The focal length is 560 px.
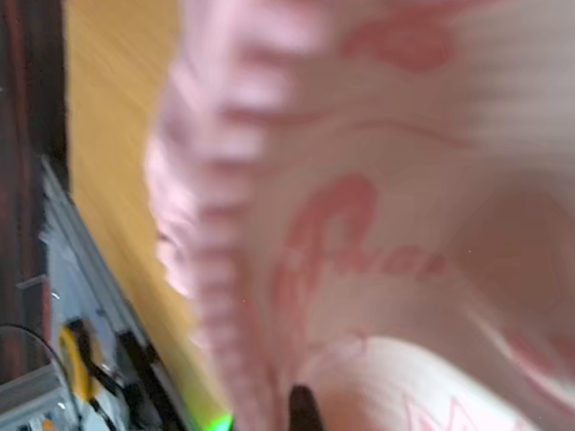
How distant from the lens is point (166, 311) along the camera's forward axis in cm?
37.0

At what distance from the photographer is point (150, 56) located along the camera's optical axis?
0.30 meters

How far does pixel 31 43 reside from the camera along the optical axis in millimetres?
489

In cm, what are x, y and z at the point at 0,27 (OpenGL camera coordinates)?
(-25.4, 15.5, -46.5)

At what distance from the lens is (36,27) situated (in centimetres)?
48.4

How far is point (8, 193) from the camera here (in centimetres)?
56.1

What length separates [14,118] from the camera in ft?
1.71

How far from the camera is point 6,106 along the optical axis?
508mm

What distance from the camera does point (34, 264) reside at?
629 mm

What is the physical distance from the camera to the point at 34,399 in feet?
2.32

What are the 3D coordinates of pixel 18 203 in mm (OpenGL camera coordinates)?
(-277, 14, -575)
